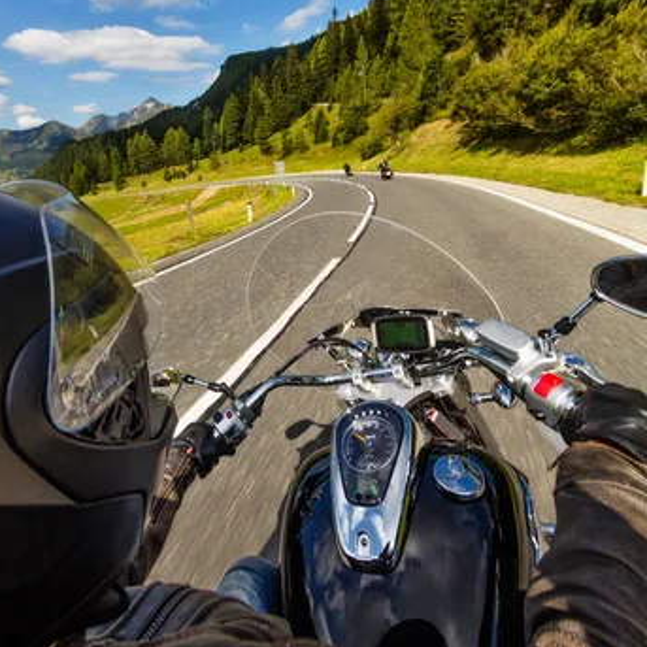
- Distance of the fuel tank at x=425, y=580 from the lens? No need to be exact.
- 74 cm from the camera.
